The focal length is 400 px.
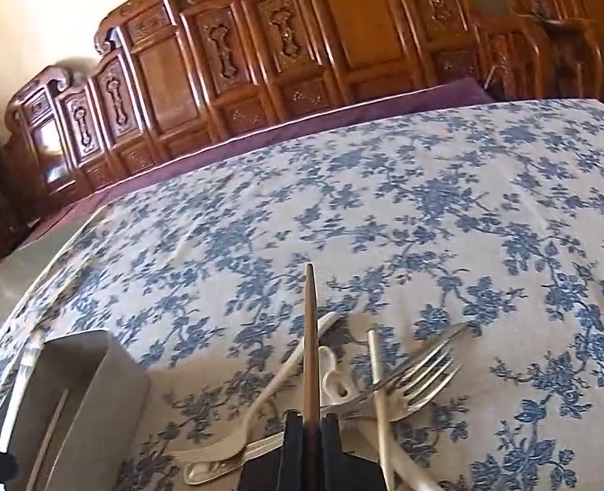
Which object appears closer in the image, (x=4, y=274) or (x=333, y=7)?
(x=4, y=274)

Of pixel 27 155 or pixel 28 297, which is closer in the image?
pixel 28 297

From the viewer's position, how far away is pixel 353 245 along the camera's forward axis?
1.167 feet

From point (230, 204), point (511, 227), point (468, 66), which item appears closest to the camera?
point (511, 227)

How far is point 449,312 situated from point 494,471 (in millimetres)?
117

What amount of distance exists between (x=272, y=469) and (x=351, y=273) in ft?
0.811

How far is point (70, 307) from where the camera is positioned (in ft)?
1.533

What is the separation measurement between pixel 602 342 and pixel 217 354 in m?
0.272

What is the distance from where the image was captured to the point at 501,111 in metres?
0.543

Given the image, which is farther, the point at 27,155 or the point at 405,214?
the point at 27,155

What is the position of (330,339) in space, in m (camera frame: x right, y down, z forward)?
(0.020, 0.064, 0.271)

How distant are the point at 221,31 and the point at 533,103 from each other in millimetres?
1059

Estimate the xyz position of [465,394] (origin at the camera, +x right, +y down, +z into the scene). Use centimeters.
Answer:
(9.2, 8.0, 20.1)

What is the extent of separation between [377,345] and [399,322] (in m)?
0.029

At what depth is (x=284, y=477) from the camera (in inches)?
3.21

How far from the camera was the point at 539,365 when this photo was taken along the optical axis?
19.8 cm

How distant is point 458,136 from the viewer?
49.6cm

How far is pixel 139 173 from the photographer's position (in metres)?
1.507

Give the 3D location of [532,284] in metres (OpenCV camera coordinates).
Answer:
(0.161, 0.021, 0.251)

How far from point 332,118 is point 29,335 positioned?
3.119ft

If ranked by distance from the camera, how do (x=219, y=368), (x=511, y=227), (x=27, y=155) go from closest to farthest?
(x=219, y=368) < (x=511, y=227) < (x=27, y=155)

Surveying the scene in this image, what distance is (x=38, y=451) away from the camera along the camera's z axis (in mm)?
265

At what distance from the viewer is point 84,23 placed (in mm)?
1310
